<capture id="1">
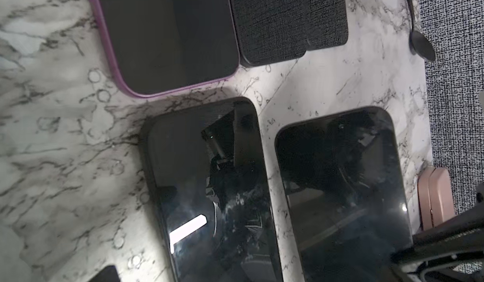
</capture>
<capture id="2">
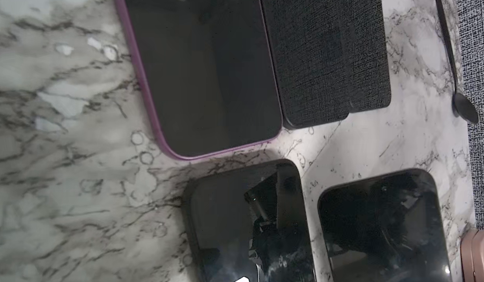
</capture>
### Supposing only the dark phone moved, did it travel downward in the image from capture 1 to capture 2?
yes

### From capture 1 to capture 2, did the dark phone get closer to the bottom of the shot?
yes

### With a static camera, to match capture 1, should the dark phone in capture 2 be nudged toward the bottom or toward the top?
toward the top

